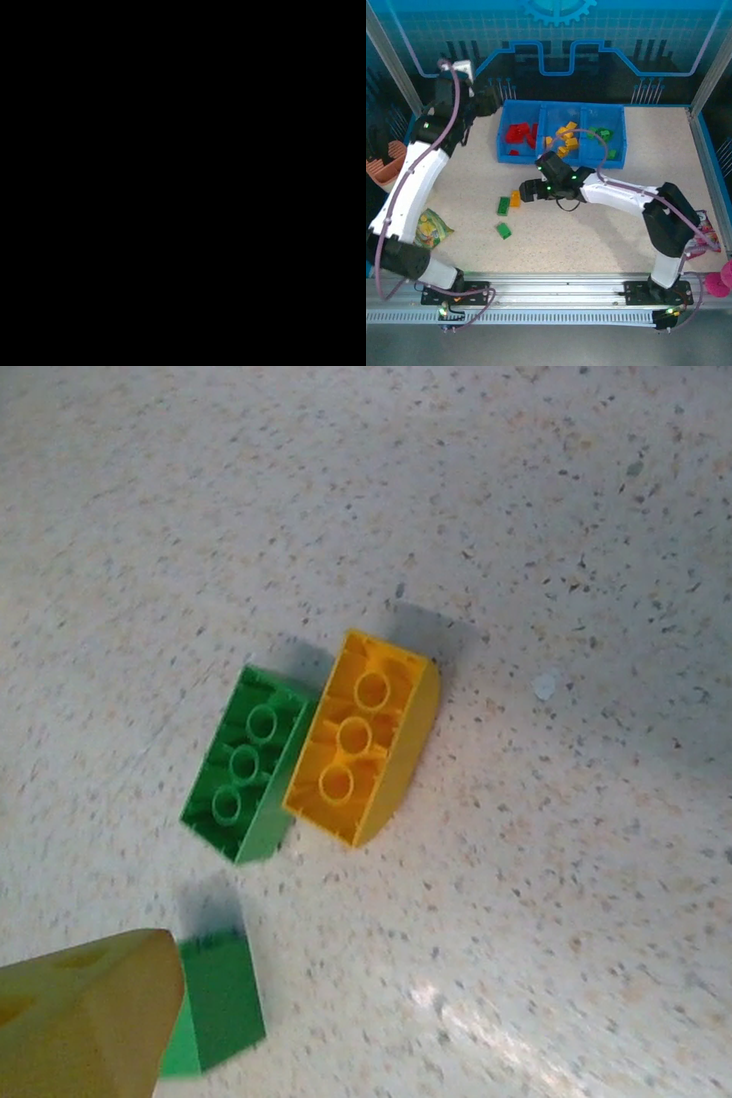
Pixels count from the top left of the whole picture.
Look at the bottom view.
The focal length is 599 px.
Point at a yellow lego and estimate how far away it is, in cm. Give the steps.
Pixel: (359, 737)
Opposite edges: (329, 832), (402, 647)
Size in the image = √((402 - 329)² + (832 - 647)²) = 199 px
Actual size ≈ 6.3 cm
Depth = focal length × actual size / size in the image = 599 × 6.3 / 199 = 19.0 cm
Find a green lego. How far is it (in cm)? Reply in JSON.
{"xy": [250, 766], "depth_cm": 21.4}
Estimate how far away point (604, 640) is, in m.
0.182
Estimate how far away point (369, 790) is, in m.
0.192
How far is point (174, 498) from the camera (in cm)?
26.1
